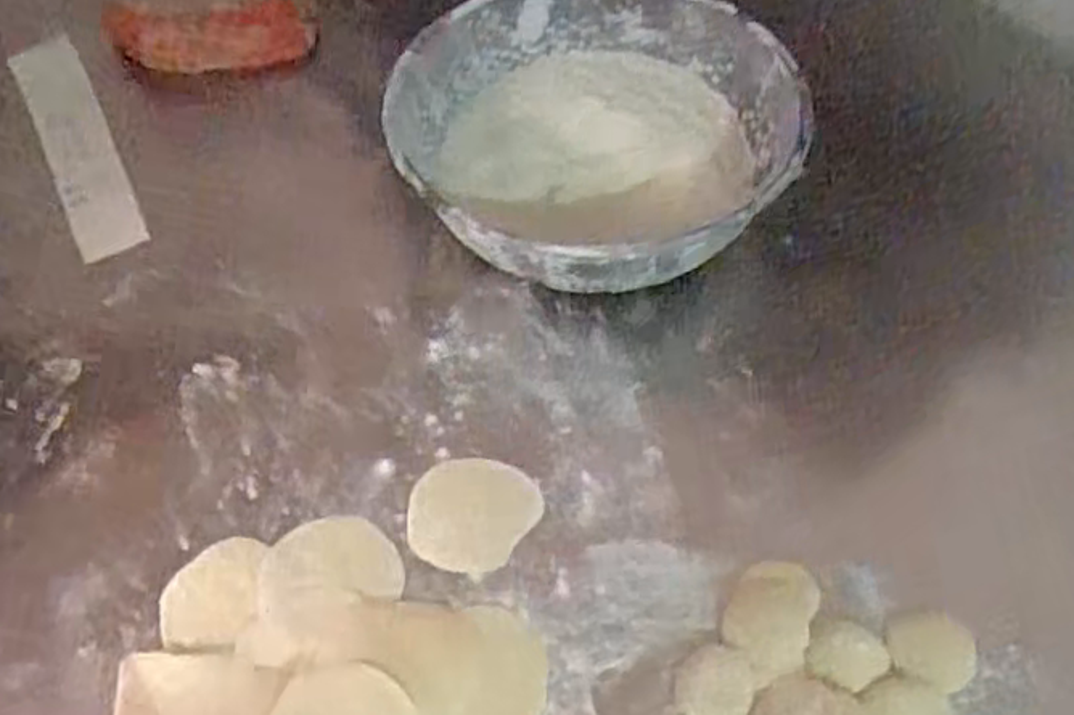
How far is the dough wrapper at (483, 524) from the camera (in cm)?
50.5
